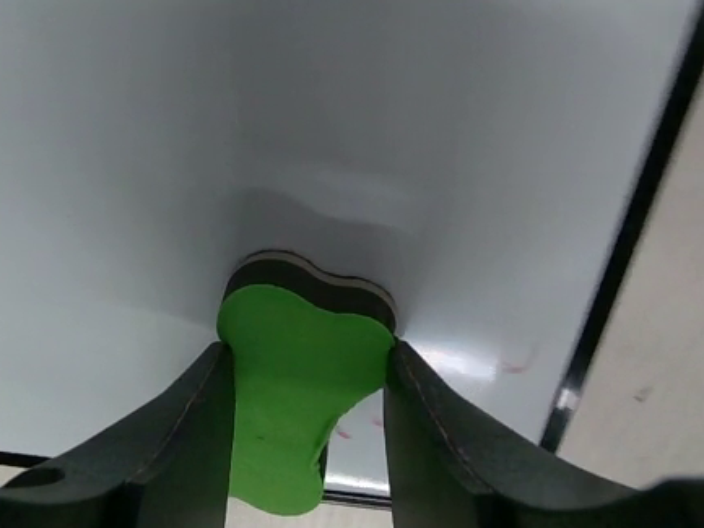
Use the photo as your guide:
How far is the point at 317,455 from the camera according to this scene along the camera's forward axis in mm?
159

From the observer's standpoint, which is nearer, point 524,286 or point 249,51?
point 249,51

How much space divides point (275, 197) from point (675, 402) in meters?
0.115

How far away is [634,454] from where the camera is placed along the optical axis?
17.8 cm

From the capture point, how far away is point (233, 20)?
119 millimetres

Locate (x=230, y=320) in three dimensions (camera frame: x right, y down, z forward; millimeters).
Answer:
(-28, 13, 143)

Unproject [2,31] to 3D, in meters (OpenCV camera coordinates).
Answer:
(-0.069, -0.046, 0.121)

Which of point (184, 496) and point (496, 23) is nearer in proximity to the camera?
point (184, 496)

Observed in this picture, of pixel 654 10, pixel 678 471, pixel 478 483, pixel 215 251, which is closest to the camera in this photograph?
pixel 478 483

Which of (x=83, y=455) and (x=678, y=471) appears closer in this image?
(x=83, y=455)

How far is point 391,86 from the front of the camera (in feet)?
0.409

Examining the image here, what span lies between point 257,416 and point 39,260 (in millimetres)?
65

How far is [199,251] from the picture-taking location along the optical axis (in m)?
0.146

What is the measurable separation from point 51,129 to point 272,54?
0.166ft

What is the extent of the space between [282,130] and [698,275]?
9.8 cm

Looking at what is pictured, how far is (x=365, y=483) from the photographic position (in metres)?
0.187

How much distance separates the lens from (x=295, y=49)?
0.398 feet

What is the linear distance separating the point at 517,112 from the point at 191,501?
93mm

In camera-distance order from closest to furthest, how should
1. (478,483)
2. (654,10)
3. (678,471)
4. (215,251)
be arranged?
(478,483) < (654,10) < (215,251) < (678,471)

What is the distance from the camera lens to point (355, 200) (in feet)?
0.452

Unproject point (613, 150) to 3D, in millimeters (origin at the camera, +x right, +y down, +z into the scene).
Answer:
(52, -23, 130)

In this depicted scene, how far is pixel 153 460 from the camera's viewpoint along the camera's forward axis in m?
0.078
